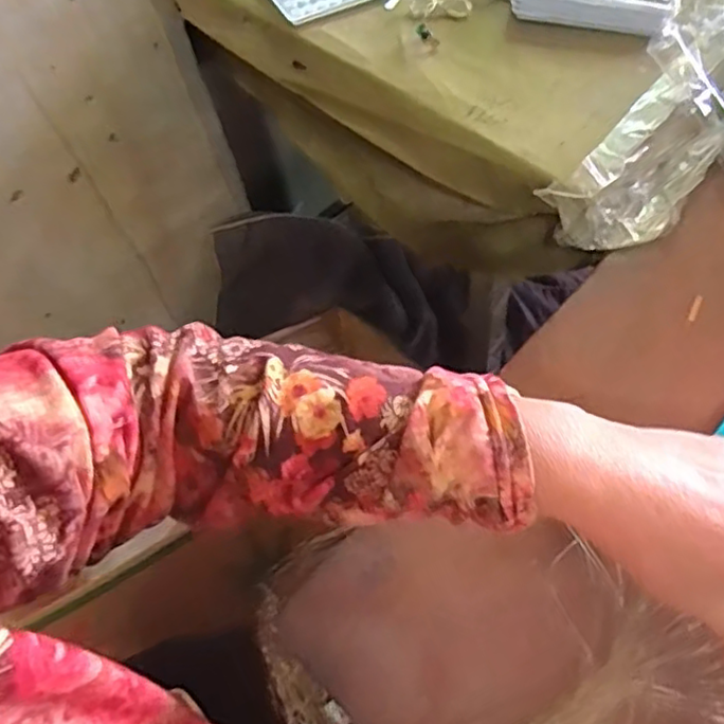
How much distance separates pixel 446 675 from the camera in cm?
35.4

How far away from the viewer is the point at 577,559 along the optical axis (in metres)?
0.36

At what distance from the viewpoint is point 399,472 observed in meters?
0.29

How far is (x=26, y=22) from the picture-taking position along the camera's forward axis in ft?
1.94

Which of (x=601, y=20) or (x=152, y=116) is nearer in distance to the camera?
(x=601, y=20)

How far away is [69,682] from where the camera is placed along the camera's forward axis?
249mm

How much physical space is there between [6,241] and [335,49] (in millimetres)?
364

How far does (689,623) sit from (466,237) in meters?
0.36

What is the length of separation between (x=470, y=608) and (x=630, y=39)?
44.2 cm

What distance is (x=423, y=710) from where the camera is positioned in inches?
13.70

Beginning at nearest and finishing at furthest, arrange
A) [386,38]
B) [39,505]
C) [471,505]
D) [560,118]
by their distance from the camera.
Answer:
[39,505] → [471,505] → [560,118] → [386,38]

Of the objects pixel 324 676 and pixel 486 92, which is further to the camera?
pixel 486 92

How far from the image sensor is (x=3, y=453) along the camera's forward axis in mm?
246

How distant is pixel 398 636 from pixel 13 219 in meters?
0.54

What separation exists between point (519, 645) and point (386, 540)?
8.4 cm

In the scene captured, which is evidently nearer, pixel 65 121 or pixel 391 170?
pixel 391 170

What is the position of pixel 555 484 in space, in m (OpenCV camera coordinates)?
(0.078, 0.048, 0.276)

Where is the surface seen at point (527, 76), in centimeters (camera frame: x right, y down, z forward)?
(13.0, -22.3, 50.7)

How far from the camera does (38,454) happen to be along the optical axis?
0.814ft

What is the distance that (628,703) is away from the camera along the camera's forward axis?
31.4cm

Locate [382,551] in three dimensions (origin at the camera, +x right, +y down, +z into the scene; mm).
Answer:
(13, 99, 381)

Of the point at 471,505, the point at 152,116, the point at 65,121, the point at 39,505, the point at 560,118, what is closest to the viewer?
the point at 39,505

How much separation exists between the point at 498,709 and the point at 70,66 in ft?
2.02
